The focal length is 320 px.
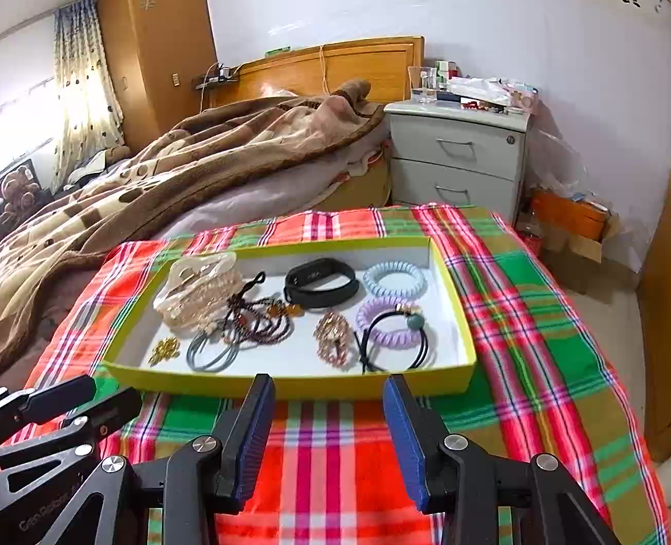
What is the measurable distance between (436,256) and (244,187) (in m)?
0.482

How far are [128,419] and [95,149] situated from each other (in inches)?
105.99

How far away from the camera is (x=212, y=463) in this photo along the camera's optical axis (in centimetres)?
6.7

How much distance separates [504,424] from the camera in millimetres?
165

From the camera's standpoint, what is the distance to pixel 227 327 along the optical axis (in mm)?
258

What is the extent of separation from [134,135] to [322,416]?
8.255ft

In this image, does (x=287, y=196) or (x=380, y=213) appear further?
(x=287, y=196)

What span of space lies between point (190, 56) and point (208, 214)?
1.801 meters

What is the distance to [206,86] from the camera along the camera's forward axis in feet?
5.450

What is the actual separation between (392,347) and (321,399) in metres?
0.067

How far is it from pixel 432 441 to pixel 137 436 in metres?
0.213

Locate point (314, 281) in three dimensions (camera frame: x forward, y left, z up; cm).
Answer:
(30.1, 2.0, -0.8)

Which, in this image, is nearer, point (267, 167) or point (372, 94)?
point (267, 167)

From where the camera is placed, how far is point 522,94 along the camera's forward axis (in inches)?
31.05

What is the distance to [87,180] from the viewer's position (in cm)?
168.9

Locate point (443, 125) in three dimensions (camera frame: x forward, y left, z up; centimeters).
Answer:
(75.9, -29.2, 40.4)

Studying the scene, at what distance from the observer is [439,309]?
0.830 ft

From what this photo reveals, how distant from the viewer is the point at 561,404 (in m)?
0.166

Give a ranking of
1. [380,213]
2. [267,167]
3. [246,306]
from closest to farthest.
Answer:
[246,306], [380,213], [267,167]

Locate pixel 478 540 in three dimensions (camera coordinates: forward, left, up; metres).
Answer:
(0.040, -0.029, -0.051)

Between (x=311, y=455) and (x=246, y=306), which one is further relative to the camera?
(x=246, y=306)

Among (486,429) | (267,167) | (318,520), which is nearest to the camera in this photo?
(318,520)

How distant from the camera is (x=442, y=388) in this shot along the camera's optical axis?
0.607 ft
